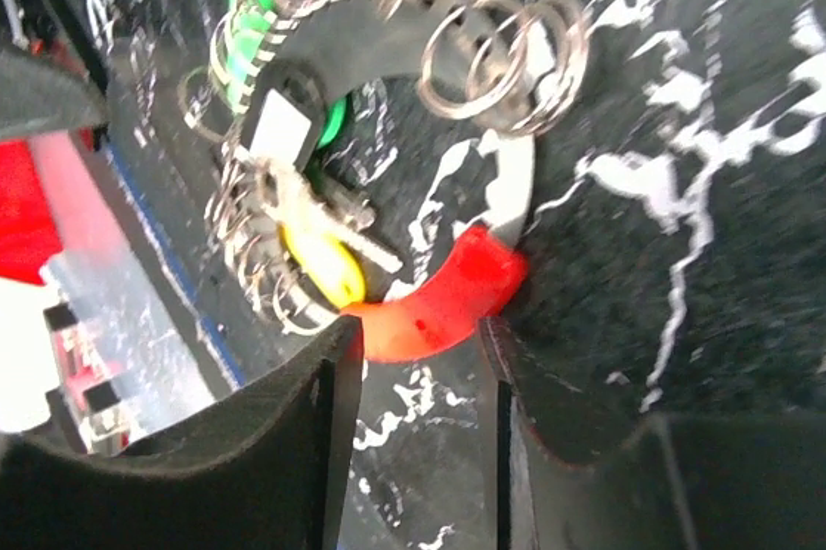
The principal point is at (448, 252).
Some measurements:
Question: Where in 3D space is the yellow key, relative to the camera? Use the camera axes x right, y down, z forward and give the answer in inches.
Answer: (-1.4, 0.1, 7.7)

Question: From the spot where the gripper fingertips meet, where is the white tag? I want three numbers in inches, along the camera axes x right, y down, z forward.
Answer: (-1.4, -2.0, 0.8)

